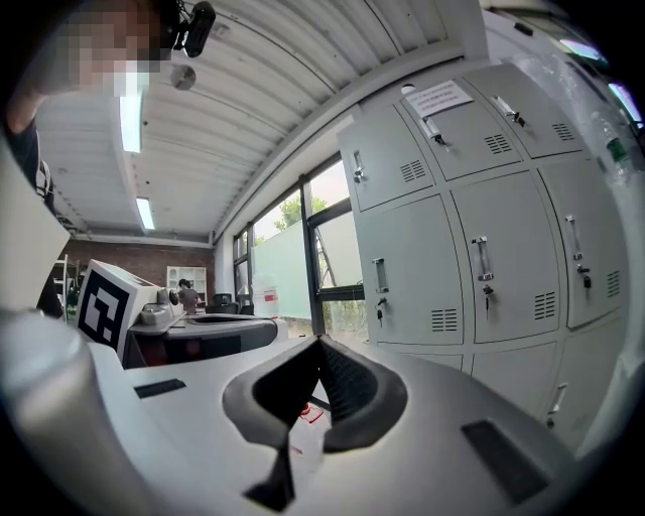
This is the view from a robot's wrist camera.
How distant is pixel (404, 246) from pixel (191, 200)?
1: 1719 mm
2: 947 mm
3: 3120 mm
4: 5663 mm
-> 3
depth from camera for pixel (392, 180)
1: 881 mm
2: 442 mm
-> 2
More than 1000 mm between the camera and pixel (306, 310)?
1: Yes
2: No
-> 1
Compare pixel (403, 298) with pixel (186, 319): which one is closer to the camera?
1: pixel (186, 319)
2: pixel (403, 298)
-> 1
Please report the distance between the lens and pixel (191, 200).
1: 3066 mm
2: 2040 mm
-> 2
